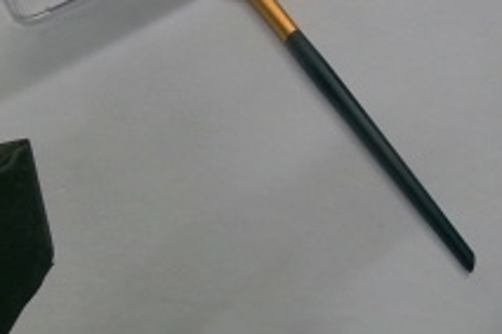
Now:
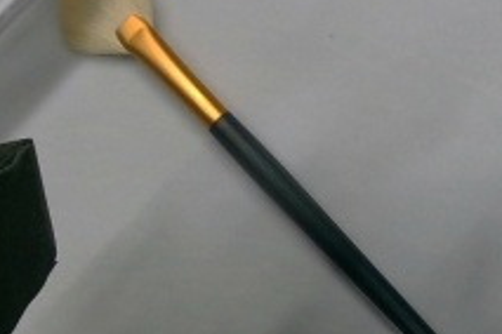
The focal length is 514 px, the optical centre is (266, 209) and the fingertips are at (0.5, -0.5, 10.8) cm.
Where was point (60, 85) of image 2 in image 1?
[190, 3]
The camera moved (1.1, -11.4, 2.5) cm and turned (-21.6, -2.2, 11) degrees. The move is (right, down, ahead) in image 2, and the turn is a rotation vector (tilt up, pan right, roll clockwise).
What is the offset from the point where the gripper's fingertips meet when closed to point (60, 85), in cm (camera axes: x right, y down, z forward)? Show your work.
Same point in image 1: (190, 3)
Lens distortion: small
Without the rotation = (190, 3) rotated by (21.6, 2.2, -11) degrees = (123, -249)
Disparity in y = -249 - 85 = -334 px
Pixels from centre = -249 - 209 = -458 px
Depth = (focal length · move down - pixels from centre · move ahead) / disparity = (514 · (-11.4) - (-458) · 2.5) / (-334) = (-5859.6 - (-1145)) / (-334) = -4714.6 / (-334) = 14.1 cm
Right of the camera = (x - centre x) · depth / focal length = (60 - 266) · 14.1 / 514 = -5.7 cm
Down from the camera = (y - centre y) · depth / focal length = (85 - 209) · 14.1 / 514 = -3.4 cm
Offset = (right, down, depth) - fingertips = (-5.7, -3.4, 14.1) - (0.5, -0.5, 10.8) = (-6.2, -2.9, 3.3) cm
Between the fingers? no
